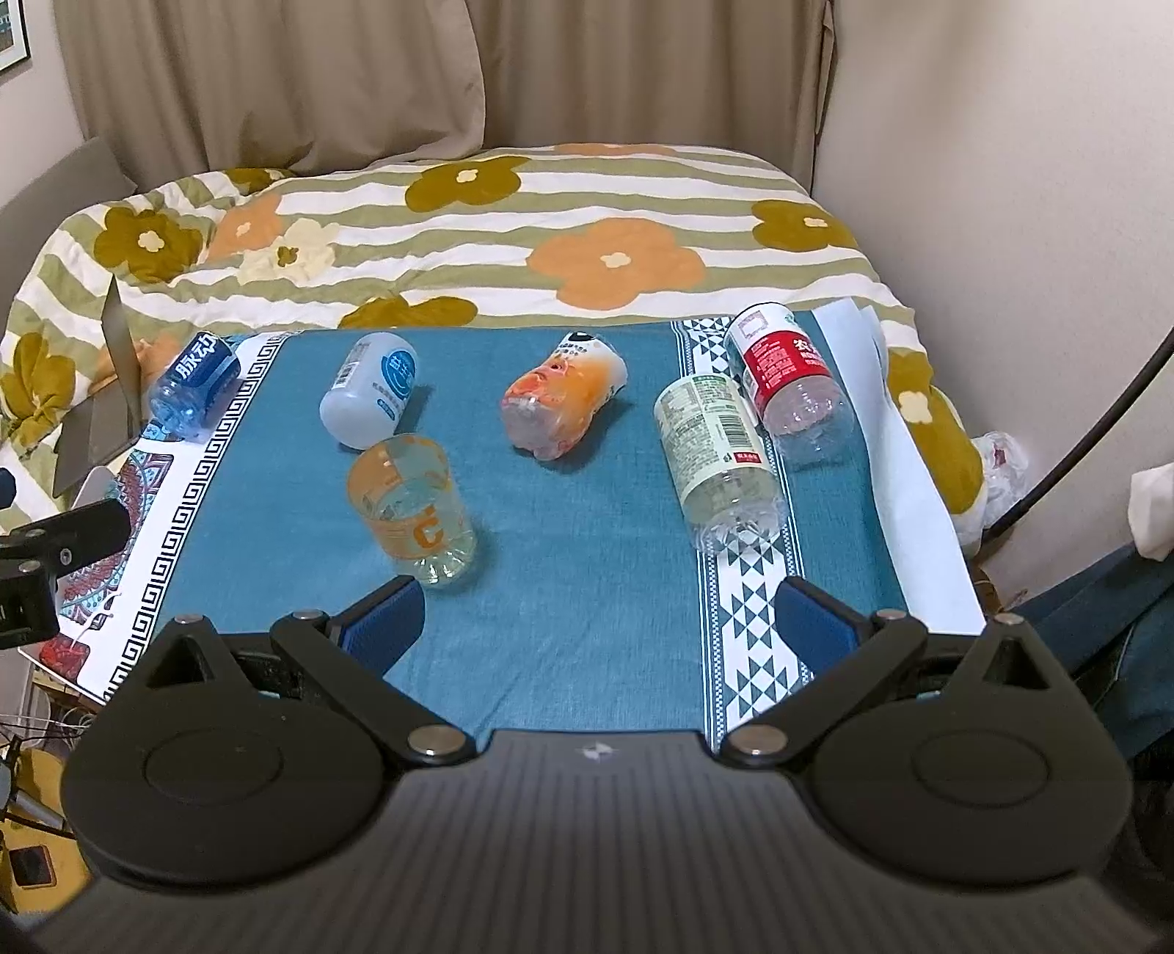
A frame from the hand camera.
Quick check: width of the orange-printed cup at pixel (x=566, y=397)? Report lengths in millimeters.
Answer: Approximately 52 mm
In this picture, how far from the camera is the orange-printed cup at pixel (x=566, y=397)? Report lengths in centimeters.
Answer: Approximately 35.3 cm
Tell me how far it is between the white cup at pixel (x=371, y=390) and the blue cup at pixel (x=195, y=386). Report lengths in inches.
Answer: Approximately 7.6 in
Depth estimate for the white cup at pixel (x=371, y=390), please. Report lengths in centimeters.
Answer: Approximately 35.9 cm
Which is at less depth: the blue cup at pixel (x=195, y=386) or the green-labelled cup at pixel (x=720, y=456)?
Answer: The green-labelled cup
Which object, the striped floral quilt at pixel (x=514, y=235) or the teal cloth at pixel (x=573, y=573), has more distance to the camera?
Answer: The striped floral quilt
